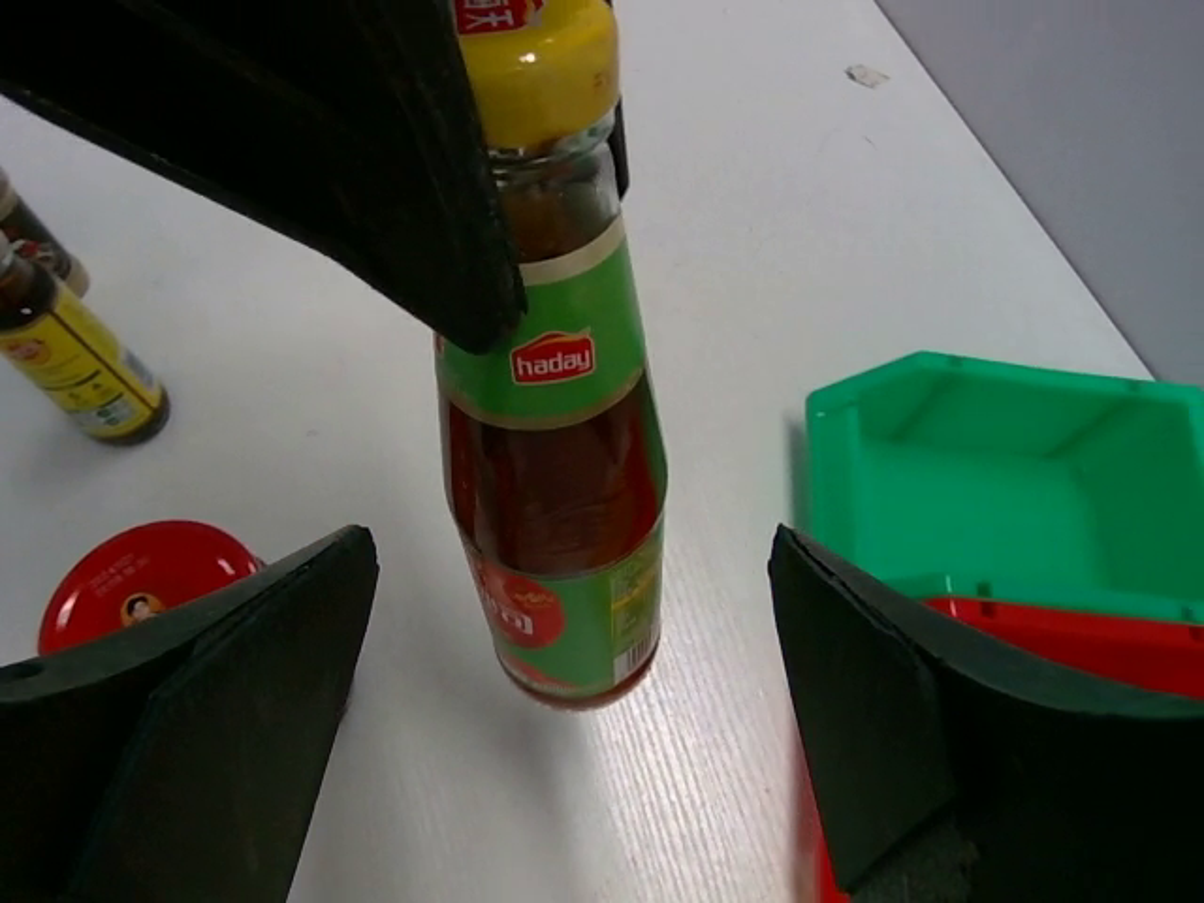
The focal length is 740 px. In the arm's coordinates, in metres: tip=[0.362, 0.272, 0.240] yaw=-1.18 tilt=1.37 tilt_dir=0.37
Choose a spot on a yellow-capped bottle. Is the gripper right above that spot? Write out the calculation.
Yellow-capped bottle: pixel (51, 337)
Spot straight below the gripper: (567, 566)
Offset right in the picture ≈ -0.221 m
Offset up in the picture ≈ 0.136 m
Picture right, in the arm's axes = (cos(yaw), sin(yaw)) = (cos(-1.18), sin(-1.18)) = (0.381, -0.925)
Picture up, in the arm's axes = (-sin(yaw), cos(yaw)) = (0.925, 0.381)
Move = offset right × picture right + offset up × picture up = -0.221 × (0.381, -0.925) + 0.136 × (0.925, 0.381) = (0.042, 0.256) m
Target = tip + move = (0.362, 0.272) + (0.042, 0.256) = (0.404, 0.528) m
Length of the move = √(0.042² + 0.256²) = 0.259 m
Lined up (within 0.02 m)? 0.259 ≥ 0.02, so no
